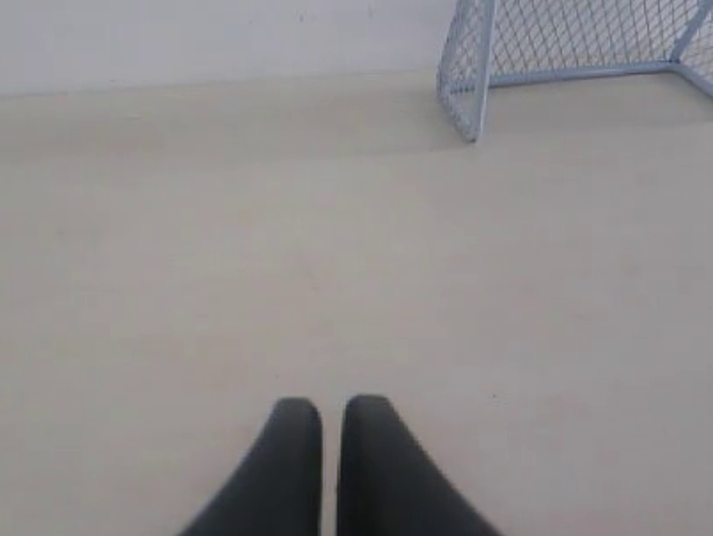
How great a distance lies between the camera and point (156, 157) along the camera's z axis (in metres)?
0.576

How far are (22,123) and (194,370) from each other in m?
0.310

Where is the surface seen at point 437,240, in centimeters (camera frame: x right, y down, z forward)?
(4.6, -1.6, 49.3)

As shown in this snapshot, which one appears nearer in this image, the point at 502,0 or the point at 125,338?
the point at 125,338

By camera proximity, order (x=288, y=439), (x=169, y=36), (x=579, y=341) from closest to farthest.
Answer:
1. (x=288, y=439)
2. (x=579, y=341)
3. (x=169, y=36)

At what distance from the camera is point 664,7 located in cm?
67.9

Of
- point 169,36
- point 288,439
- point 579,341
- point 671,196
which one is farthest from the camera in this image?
point 169,36

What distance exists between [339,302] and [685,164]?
267 mm

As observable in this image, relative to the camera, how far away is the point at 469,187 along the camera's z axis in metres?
0.543

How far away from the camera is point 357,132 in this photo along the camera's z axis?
610mm

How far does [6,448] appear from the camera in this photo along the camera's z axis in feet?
1.183

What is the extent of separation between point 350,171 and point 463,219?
88 mm

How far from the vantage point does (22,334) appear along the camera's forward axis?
42.2 centimetres

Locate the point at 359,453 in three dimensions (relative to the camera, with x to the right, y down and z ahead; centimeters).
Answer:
(0.0, 2.1, 9.9)

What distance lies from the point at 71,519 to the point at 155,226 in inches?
8.32

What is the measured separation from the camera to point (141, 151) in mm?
583

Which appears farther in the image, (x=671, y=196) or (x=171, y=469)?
(x=671, y=196)

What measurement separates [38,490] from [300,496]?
288 mm

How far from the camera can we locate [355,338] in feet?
1.379

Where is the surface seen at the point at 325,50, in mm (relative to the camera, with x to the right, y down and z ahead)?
(-24, -168, 675)

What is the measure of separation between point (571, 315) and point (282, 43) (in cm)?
34.0

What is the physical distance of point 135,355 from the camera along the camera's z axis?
0.410m
